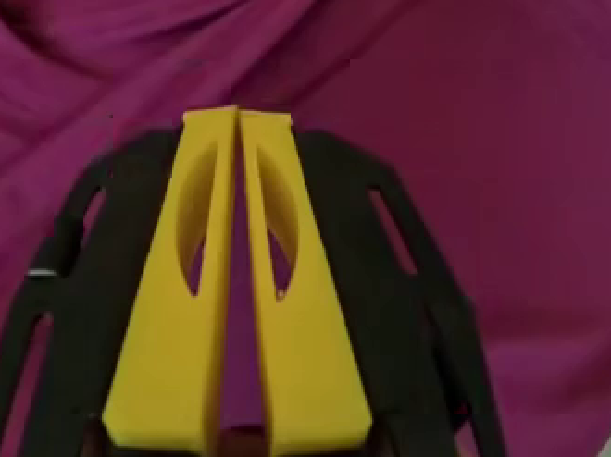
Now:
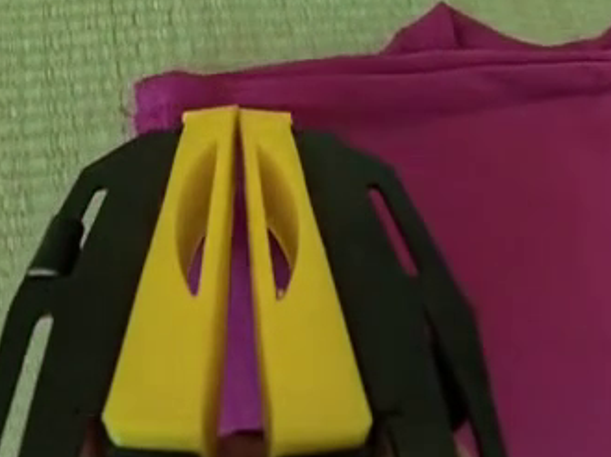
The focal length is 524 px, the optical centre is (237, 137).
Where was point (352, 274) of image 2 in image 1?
on the gripper
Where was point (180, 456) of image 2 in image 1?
on the gripper
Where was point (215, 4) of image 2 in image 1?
out of view
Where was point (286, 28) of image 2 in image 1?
out of view
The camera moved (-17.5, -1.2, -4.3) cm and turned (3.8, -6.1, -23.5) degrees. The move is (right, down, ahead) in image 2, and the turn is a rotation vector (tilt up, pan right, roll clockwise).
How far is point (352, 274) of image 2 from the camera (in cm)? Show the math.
Match in image 1: it moves with the camera, so can't triangulate
Depth by eye ≈ 8.4 cm
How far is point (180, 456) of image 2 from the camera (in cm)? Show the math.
Match in image 1: it moves with the camera, so can't triangulate
Depth by eye ≈ 6.2 cm
